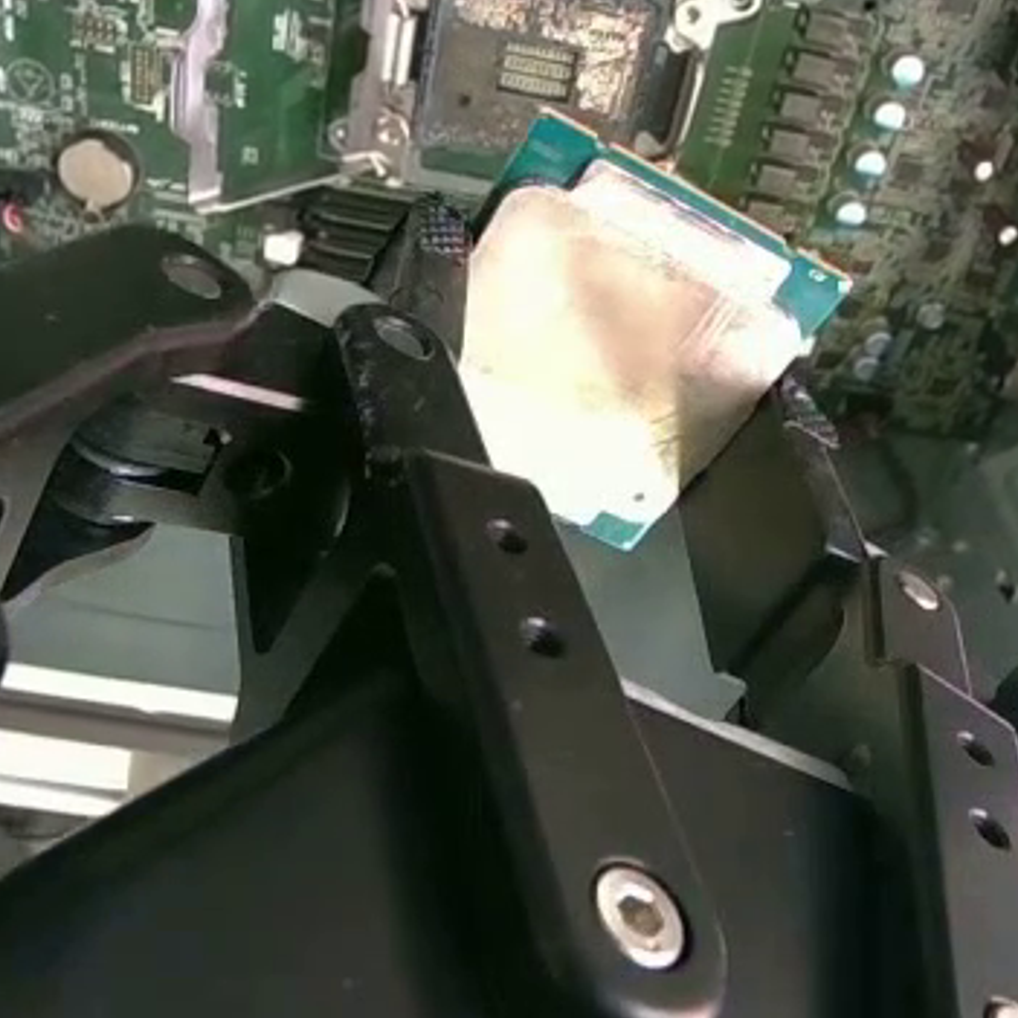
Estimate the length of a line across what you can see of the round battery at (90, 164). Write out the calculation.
True span ≈ 2.1 cm
Endpoints: (69, 143), (126, 200)
Apparent span = √((126 − 69)² + (200 − 143)²) = 81 px
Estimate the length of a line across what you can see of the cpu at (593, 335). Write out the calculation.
True span ≈ 4.0 cm
Endpoints: (467, 264), (745, 421)
Apparent span = √((745 − 467)² + (421 − 264)²) = 319 px
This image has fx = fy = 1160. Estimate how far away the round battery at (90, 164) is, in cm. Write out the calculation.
Distance = focal length × true span ÷ apparent span = 1160 × 2.1 ÷ 81 = 30.1 cm
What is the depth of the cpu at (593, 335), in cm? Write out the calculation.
Distance = focal length × true span ÷ apparent span = 1160 × 4.0 ÷ 319 = 14.5 cm
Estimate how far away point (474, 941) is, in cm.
6.4
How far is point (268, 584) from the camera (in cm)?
10.7
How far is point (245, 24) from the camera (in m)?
0.29
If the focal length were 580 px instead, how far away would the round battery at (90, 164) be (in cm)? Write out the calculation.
Distance = focal length × true span ÷ apparent span = 580 × 2.1 ÷ 81 = 15.0 cm
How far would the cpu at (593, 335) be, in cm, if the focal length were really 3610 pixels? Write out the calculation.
Distance = focal length × true span ÷ apparent span = 3610 × 4.0 ÷ 319 = 45.3 cm
